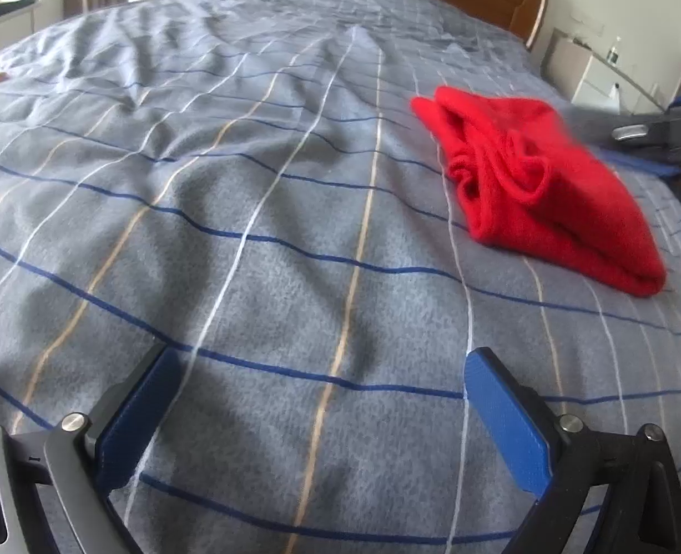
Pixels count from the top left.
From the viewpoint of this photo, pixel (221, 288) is 0.12m away.
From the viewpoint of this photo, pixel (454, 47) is 0.79m away.
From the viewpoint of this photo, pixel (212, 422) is 0.09m away.
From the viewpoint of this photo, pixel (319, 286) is 0.13m away.
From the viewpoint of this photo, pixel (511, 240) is 0.17m away.
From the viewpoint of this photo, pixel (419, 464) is 0.10m away.
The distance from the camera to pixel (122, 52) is 0.27m.
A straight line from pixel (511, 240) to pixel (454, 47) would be 0.92m long.
